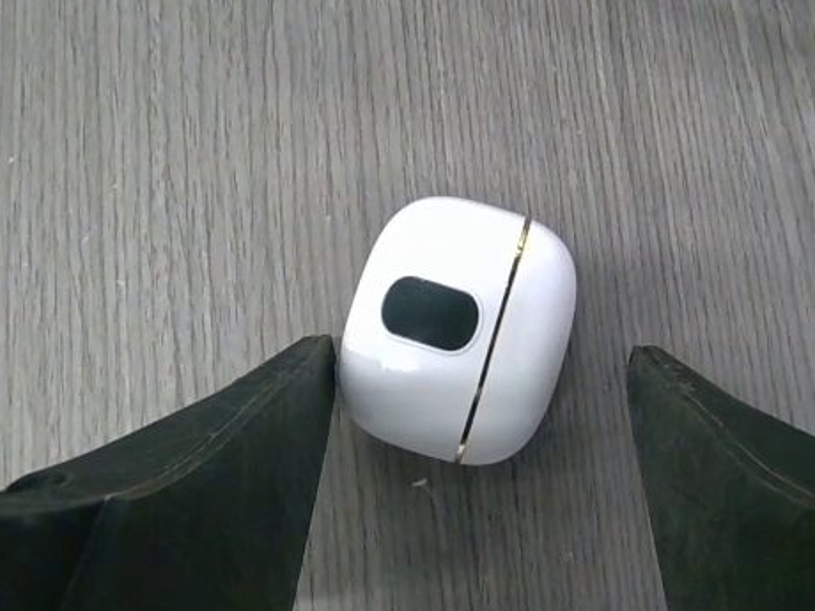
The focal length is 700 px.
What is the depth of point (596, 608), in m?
0.150
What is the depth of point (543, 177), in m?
0.165
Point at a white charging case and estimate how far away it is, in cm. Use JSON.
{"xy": [461, 314], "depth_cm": 13.4}
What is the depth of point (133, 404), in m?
0.151
